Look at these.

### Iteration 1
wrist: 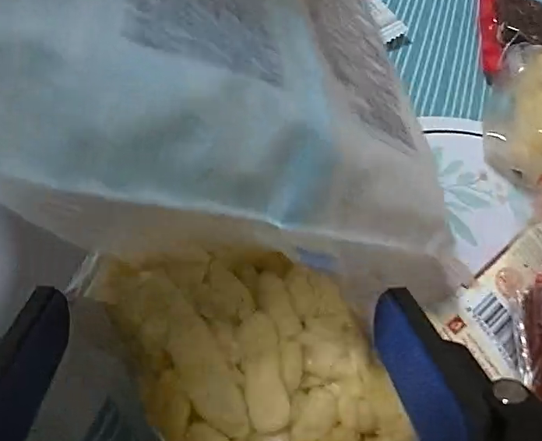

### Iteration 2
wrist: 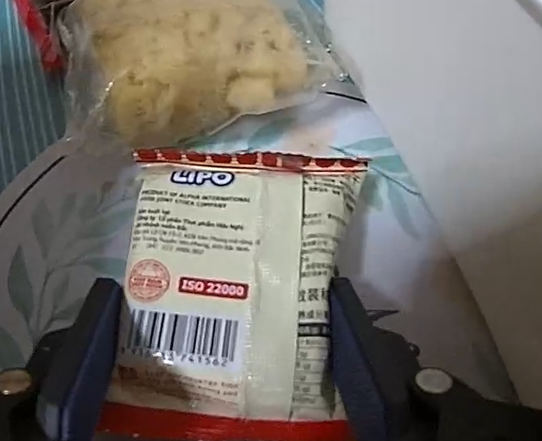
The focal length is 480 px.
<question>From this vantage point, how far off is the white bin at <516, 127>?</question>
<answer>0.091m</answer>
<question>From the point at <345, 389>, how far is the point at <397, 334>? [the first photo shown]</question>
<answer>0.022m</answer>
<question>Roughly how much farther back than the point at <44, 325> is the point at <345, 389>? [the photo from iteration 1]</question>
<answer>0.020m</answer>
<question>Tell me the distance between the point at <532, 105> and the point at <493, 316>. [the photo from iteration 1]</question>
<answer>0.086m</answer>
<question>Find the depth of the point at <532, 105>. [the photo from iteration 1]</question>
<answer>0.166m</answer>
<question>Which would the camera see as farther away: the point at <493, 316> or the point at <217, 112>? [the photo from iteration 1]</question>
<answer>the point at <493, 316></answer>
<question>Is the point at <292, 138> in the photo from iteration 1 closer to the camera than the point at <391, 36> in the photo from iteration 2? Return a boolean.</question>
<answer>true</answer>
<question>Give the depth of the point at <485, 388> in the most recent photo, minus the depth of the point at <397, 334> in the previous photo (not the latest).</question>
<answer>0.021m</answer>
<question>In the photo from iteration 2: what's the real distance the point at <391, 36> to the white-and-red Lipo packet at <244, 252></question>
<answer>0.073m</answer>
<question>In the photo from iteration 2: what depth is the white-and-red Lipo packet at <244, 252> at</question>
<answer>0.120m</answer>
